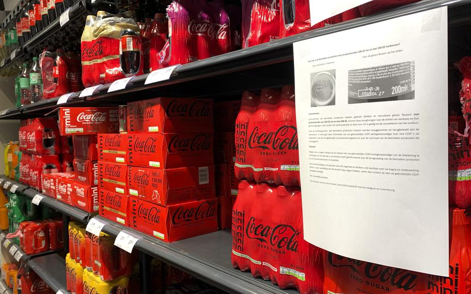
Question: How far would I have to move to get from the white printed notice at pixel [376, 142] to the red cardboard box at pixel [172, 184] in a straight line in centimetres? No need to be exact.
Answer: 49

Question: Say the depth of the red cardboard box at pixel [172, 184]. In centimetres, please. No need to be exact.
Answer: 93

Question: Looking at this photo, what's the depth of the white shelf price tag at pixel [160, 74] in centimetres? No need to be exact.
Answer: 86

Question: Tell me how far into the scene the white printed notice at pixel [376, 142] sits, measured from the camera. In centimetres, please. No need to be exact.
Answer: 56

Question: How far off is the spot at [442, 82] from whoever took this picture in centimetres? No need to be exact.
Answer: 52

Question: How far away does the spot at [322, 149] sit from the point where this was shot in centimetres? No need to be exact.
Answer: 61

